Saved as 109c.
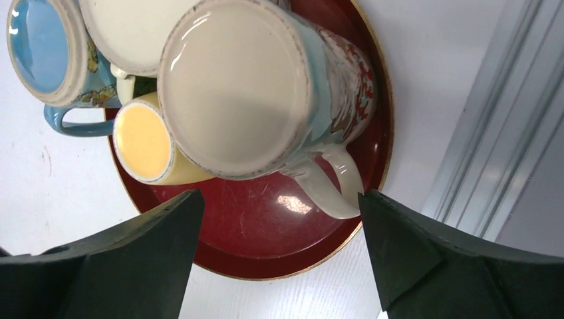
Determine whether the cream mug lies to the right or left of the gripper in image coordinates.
left
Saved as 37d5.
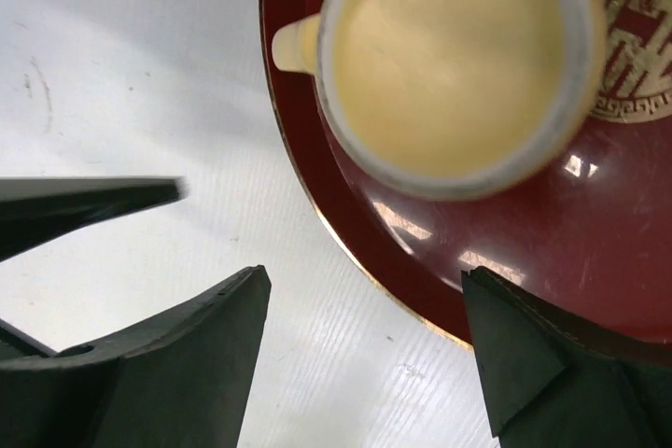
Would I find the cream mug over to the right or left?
right
